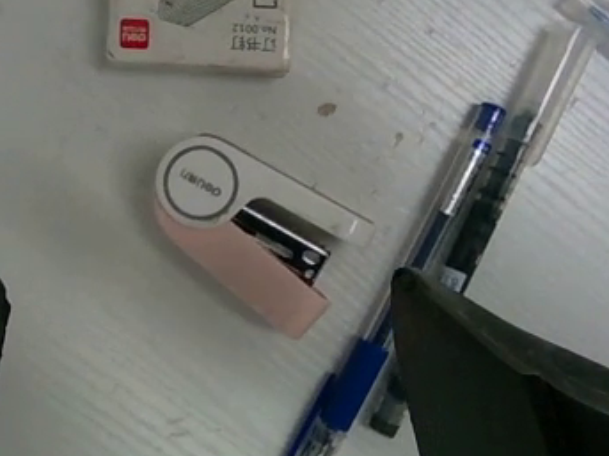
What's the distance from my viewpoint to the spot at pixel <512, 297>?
About 0.238 m from the camera.
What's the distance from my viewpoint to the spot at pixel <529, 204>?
About 0.235 m from the camera.
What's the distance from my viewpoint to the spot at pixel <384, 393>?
About 0.233 m from the camera.
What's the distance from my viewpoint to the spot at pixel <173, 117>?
About 0.214 m from the camera.
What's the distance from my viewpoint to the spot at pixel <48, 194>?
About 0.212 m from the camera.
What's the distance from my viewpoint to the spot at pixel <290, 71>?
About 0.218 m from the camera.
